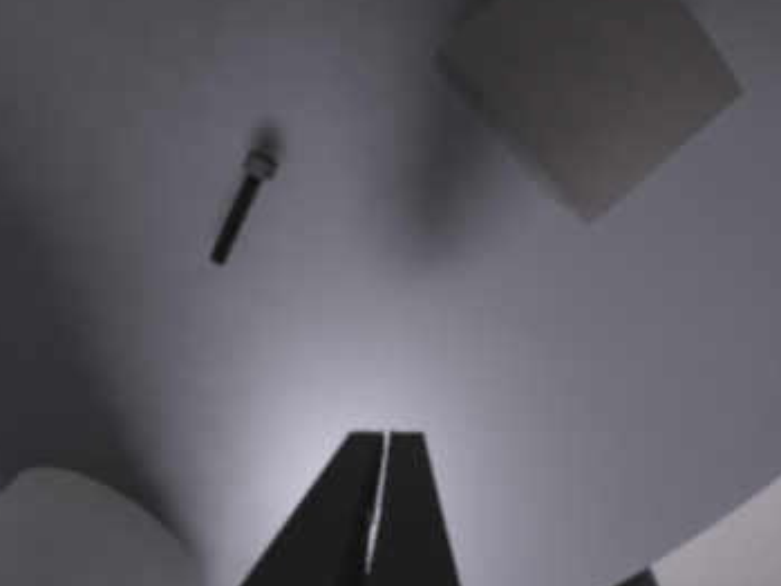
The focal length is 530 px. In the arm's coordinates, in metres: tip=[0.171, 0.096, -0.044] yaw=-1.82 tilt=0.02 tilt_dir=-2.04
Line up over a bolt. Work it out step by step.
Bolt: pixel (242, 202)
Where the gripper would land: (394, 369)
Error right in the picture ≈ -0.029 m
Error up in the picture ≈ 0.041 m
Picture right, in the arm's axes = (cos(yaw), sin(yaw)) = (cos(-1.82), sin(-1.82)) = (-0.247, -0.969)
Picture up, in the arm's axes = (-sin(yaw), cos(yaw)) = (0.969, -0.247)
Move = error right × picture right + error up × picture up = -0.029 × (-0.247, -0.969) + 0.041 × (0.969, -0.247) = (0.047, 0.018) m
New position = tip + move = (0.171, 0.096) + (0.047, 0.018) = (0.218, 0.114) m
Length of the move = √(0.047² + 0.018²) = 0.050 m
Already lined up (within 0.02 m)? 0.050 ≥ 0.02, so no
